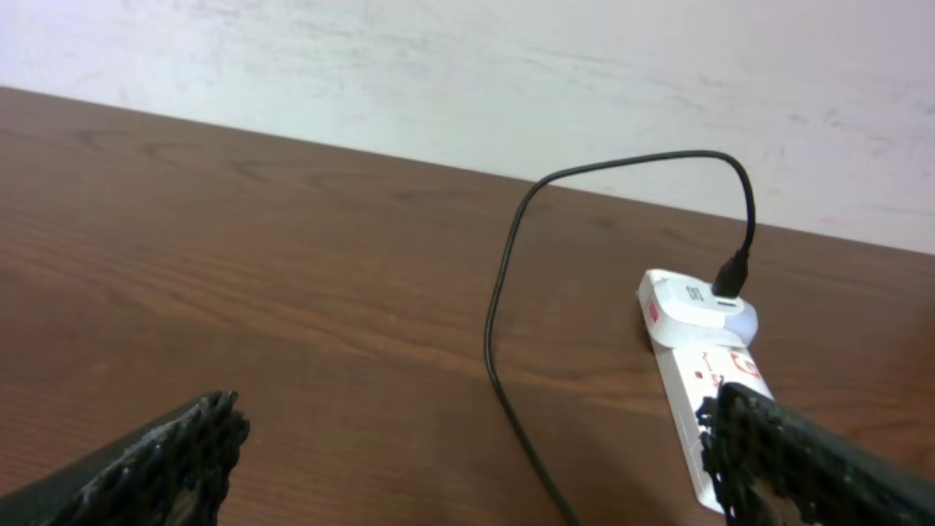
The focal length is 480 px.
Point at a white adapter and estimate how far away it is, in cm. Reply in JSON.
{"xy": [699, 323], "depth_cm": 31.8}
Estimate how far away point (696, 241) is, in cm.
50.0
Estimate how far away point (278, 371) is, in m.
0.298
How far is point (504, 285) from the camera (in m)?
0.403
